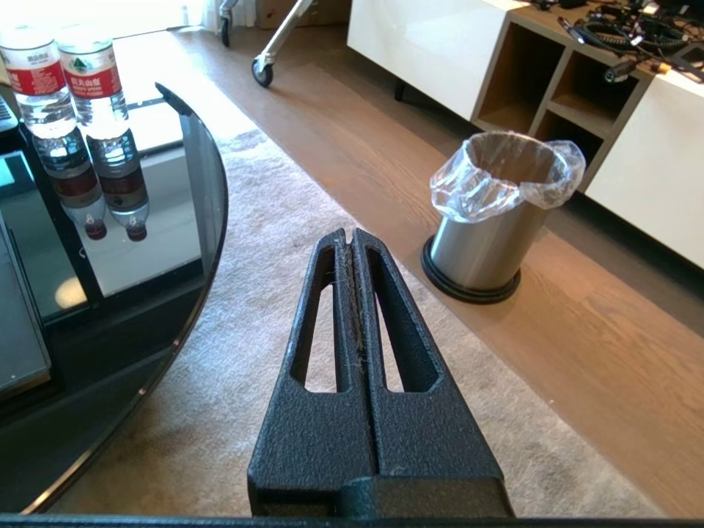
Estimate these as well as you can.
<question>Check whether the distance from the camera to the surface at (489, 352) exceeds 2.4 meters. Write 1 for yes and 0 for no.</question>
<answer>0</answer>
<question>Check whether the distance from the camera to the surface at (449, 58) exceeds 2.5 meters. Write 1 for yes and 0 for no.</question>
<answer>0</answer>
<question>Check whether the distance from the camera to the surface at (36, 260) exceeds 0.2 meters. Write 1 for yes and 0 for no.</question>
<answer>1</answer>
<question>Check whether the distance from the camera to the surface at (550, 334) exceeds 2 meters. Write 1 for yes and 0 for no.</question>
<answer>0</answer>
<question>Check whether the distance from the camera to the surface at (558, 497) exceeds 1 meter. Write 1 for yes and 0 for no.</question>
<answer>0</answer>
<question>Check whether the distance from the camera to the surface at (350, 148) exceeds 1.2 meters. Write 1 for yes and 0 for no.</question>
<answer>1</answer>
